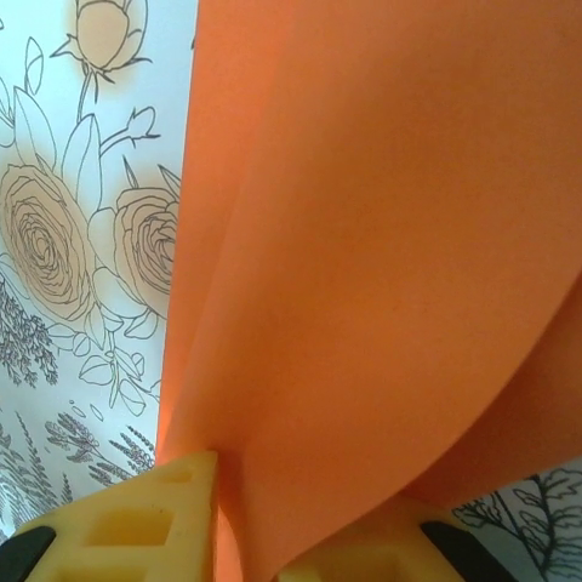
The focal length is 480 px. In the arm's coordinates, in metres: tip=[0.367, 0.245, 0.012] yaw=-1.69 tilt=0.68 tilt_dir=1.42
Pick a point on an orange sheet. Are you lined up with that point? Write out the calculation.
Orange sheet: pixel (399, 188)
Going straight down, the gripper lands at: (242, 466)
Gap right in the picture ≈ 0.025 m
Gap up in the picture ≈ 0.058 m
Picture right, in the arm's axes = (cos(yaw), sin(yaw)) = (cos(-1.69), sin(-1.69)) = (-0.119, -0.993)
Picture up, in the arm's axes = (-sin(yaw), cos(yaw)) = (0.993, -0.119)
Move = gap right × picture right + gap up × picture up = 0.025 × (-0.119, -0.993) + 0.058 × (0.993, -0.119) = (0.055, -0.032) m
New position = tip + move = (0.367, 0.245) + (0.055, -0.032) = (0.422, 0.213) m
Length of the move = √(0.055² + (-0.032)²) = 0.064 m
Lined up (within 0.02 m)? 0.064 ≥ 0.02, so no
